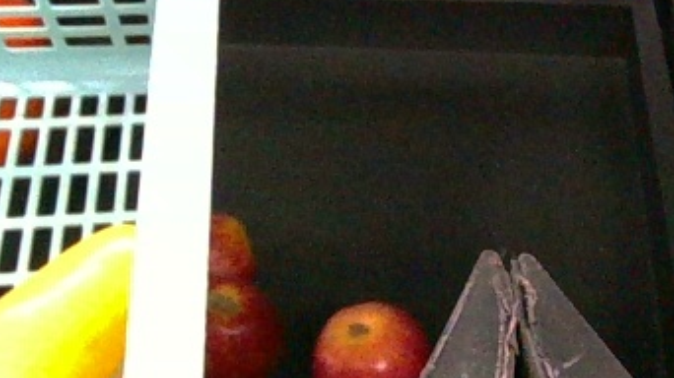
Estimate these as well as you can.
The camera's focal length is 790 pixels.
Pointing the fingers straight at the mango seen at (18, 363) calls for a shift of 0.164 m left and 0.156 m down.
Depth-wise, along the approach, the mango seen at (18, 363) lies in front of the fingers by 0.124 m.
